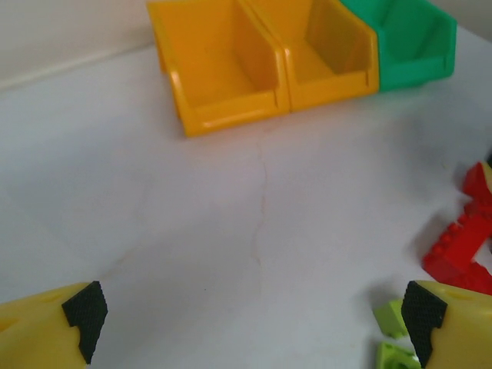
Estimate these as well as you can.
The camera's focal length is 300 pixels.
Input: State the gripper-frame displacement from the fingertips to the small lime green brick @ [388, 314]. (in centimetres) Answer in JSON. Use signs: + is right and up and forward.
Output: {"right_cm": 10.7, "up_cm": -11.8, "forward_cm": 9.5}
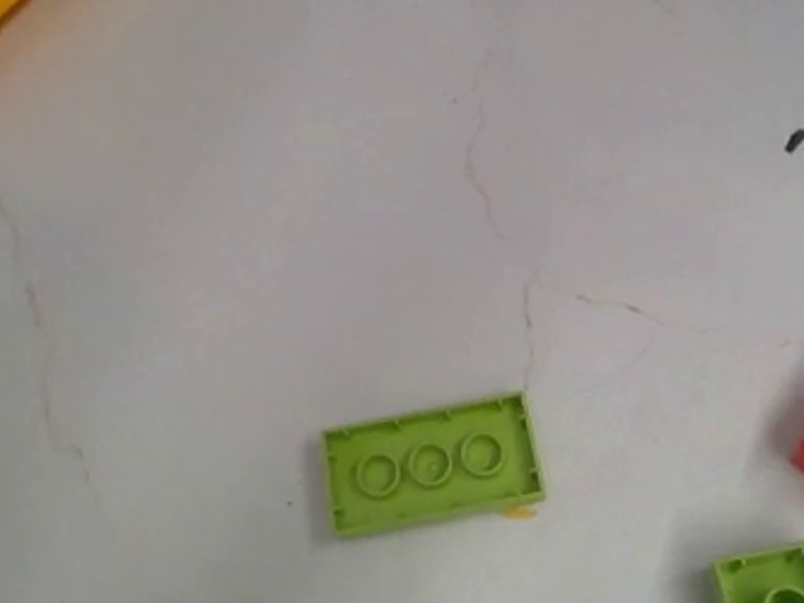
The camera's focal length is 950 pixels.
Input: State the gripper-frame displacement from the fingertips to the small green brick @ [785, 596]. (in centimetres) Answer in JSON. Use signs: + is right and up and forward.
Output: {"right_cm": 9.5, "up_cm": -13.7, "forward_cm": 10.7}
